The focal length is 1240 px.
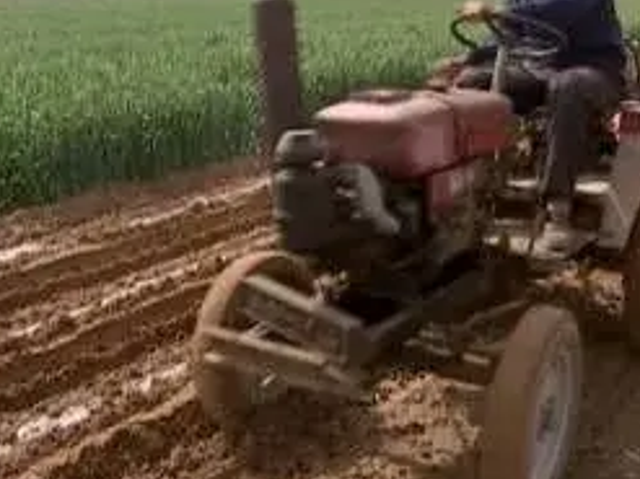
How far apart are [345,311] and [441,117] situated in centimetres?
72

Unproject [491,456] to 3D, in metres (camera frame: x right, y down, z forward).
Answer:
(0.50, 0.65, 3.79)

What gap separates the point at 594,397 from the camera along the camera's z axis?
507 centimetres

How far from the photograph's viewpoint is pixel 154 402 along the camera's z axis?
4893 mm

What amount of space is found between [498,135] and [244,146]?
6277mm

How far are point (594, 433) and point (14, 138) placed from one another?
514 cm

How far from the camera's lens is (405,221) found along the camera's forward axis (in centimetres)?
406

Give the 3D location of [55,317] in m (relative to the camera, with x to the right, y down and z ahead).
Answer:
(-1.28, 0.38, 5.99)

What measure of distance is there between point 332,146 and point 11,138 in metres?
5.07

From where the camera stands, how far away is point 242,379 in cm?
441

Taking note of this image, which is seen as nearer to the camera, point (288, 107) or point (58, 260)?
point (288, 107)

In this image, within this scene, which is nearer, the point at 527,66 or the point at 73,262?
the point at 527,66

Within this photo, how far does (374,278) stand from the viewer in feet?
13.9

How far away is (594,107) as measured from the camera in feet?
16.2

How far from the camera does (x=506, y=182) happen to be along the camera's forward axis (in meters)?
4.98

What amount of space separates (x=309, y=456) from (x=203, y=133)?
6.08m

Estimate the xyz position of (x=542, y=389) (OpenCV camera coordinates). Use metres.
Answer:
(0.67, 0.45, 3.86)

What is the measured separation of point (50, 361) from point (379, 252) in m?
1.95

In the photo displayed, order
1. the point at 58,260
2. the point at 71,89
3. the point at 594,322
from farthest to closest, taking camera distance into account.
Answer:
the point at 71,89 > the point at 58,260 > the point at 594,322

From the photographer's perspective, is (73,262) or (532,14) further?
(73,262)

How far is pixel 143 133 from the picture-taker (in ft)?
31.5

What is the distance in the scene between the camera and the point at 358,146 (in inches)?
157

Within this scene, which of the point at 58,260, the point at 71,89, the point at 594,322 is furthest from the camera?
the point at 71,89
